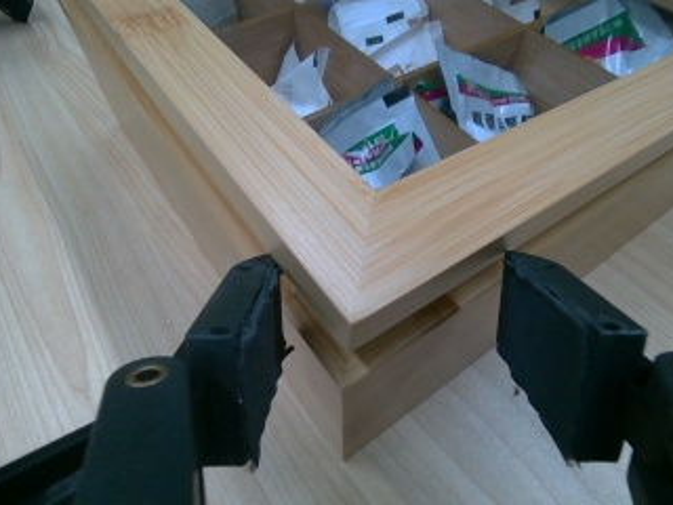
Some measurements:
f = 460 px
Q: Find the distance between pixel (x=272, y=449) and pixel (x=596, y=419). [inches]
A: 4.8 in
Q: I'd like to know the distance between pixel (x=169, y=196) and pixel (x=47, y=251). [inches]
A: 2.4 in
Q: Tell me if pixel (x=30, y=139) is farther away than pixel (x=596, y=419). Return a boolean.
A: true
Q: Tell me if pixel (x=272, y=449) is farther away than pixel (x=476, y=184). Return a boolean.
A: true
Q: What is the distance between pixel (x=30, y=139) and pixel (x=438, y=386), measured point to point in inches?
A: 10.2 in
